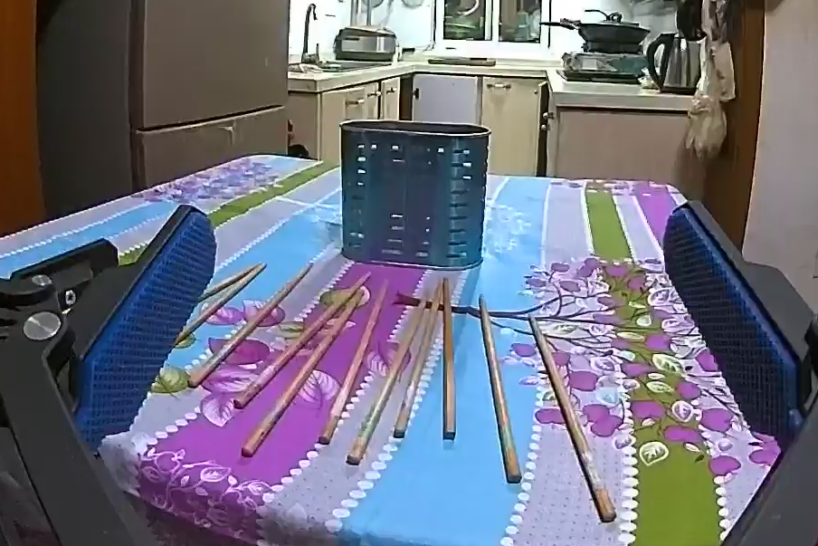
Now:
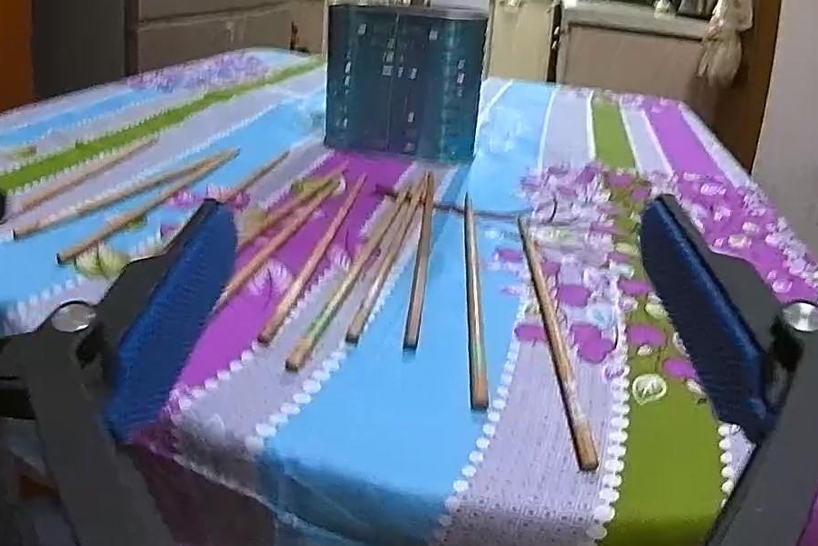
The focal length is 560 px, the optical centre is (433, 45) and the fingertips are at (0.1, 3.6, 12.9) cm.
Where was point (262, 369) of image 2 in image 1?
[328, 465]
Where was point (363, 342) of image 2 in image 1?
[409, 436]
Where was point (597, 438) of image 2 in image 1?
[613, 496]
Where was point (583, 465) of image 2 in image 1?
[603, 518]
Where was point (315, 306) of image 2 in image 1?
[363, 408]
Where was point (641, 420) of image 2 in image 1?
[648, 479]
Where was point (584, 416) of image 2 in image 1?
[600, 479]
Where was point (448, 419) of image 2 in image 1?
[489, 491]
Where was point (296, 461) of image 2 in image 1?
[370, 535]
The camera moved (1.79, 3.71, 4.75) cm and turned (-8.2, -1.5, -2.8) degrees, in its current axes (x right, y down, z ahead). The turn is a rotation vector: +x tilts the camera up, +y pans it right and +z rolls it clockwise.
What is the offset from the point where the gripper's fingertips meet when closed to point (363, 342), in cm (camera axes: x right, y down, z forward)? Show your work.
Match in image 1: (409, 436)
Lens distortion: significant, but it mostly cancels in the depth
Corrected for the turn = (409, 436) rotated by (8.2, 1.5, 2.8) degrees = (409, 325)
Shift in x = 409 - 363 = 46 px
Pixels from centre = 409 - 433 = -24 px
Depth = (focal length · move right - pixels from centre · move ahead) / shift = (560 · 1.79 - (-24) · 4.75) / 46 = (1002.4 - (-114)) / 46 = 1116.4 / 46 = 24.3 cm
Right of the camera ≈ -3.4 cm
Down from the camera ≈ 14.4 cm
Offset = (right, down, depth) - fingertips = (-3.4, 14.4, 24.3) - (0.1, 3.6, 12.9) = (-3.5, 10.8, 11.4) cm
Between the fingers? no
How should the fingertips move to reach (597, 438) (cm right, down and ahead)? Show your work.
Match in image 1: (613, 496)
Lens distortion: too large to triangulate
Depth ≈ 18.0 cm
Right of the camera ≈ 6.7 cm
Down from the camera ≈ 16.1 cm
Offset = (right, down, depth) - fingertips = (6.7, 16.1, 18.0) - (0.1, 3.6, 12.9) = (6.6, 12.5, 5.1) cm
Between the fingers? no
